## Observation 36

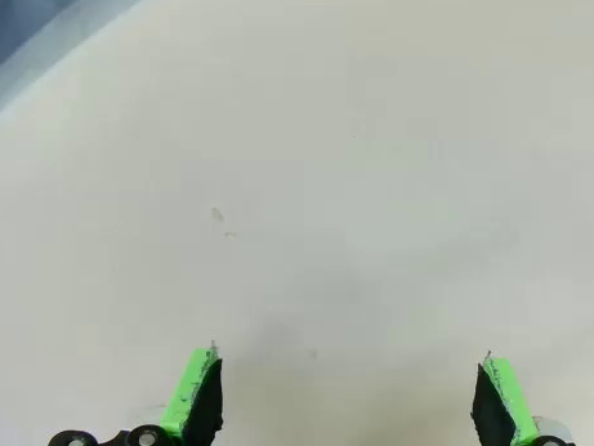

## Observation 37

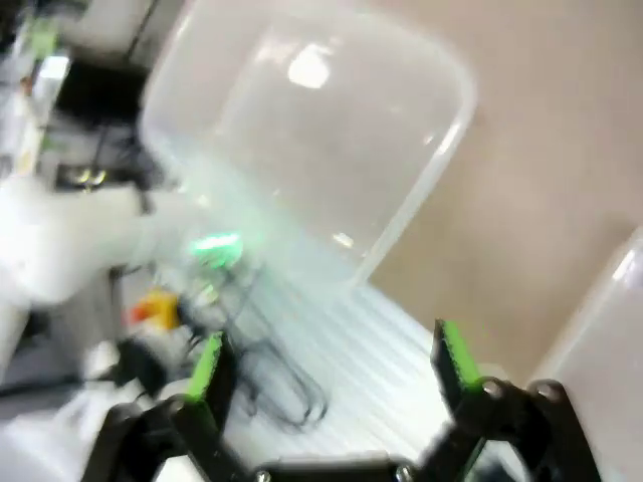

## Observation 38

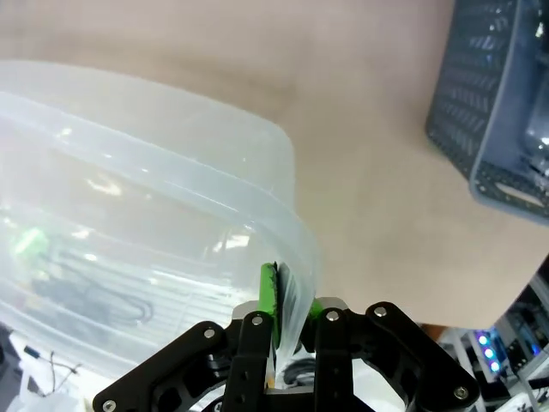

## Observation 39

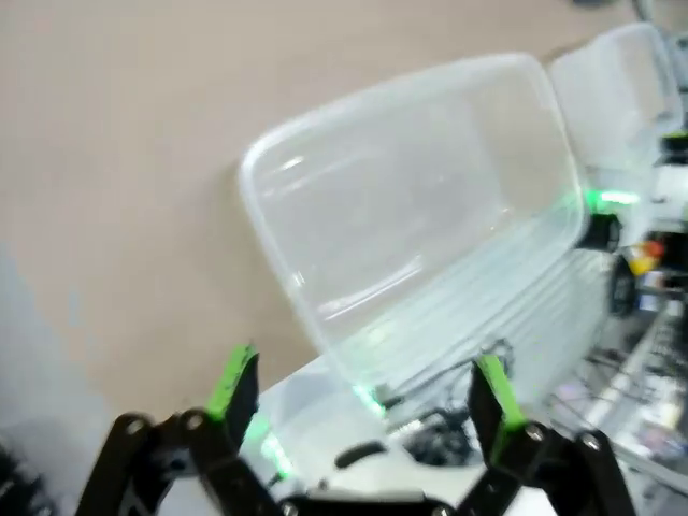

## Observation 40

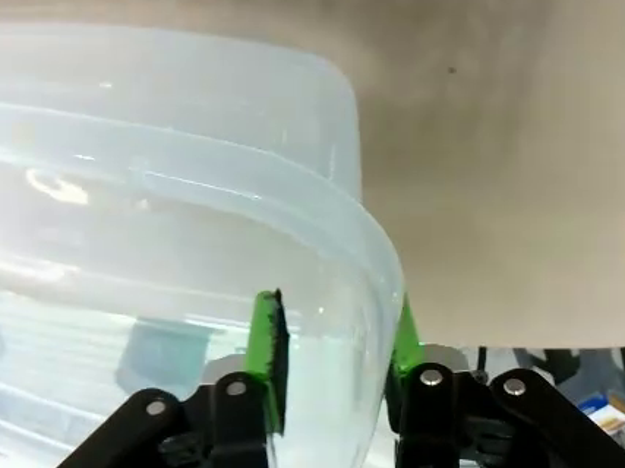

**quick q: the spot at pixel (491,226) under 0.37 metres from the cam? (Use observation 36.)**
yes

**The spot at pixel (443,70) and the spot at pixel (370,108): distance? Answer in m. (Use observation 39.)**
0.117 metres

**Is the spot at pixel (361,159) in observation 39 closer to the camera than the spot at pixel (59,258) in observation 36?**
no

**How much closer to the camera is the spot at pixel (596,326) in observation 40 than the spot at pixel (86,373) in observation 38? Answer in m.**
0.381 metres

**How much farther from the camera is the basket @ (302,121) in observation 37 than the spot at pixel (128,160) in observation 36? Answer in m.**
0.108 metres

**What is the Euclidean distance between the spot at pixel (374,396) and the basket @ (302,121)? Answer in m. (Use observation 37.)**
0.392 metres

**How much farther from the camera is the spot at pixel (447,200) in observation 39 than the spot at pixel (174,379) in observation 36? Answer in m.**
0.185 metres

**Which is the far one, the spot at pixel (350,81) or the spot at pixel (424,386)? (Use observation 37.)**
the spot at pixel (424,386)

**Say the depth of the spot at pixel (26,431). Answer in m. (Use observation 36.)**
0.266 metres

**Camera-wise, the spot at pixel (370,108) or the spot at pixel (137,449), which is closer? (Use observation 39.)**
the spot at pixel (137,449)

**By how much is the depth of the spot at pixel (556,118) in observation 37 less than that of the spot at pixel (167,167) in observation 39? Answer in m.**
0.061 metres

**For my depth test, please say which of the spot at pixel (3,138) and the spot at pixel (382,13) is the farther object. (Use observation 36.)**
the spot at pixel (3,138)

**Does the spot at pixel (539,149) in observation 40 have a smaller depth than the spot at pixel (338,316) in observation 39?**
yes

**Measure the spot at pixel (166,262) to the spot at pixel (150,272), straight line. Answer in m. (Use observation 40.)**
0.013 metres

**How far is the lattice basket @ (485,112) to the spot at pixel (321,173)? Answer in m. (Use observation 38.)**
0.185 metres

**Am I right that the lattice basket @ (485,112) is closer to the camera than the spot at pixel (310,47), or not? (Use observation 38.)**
yes

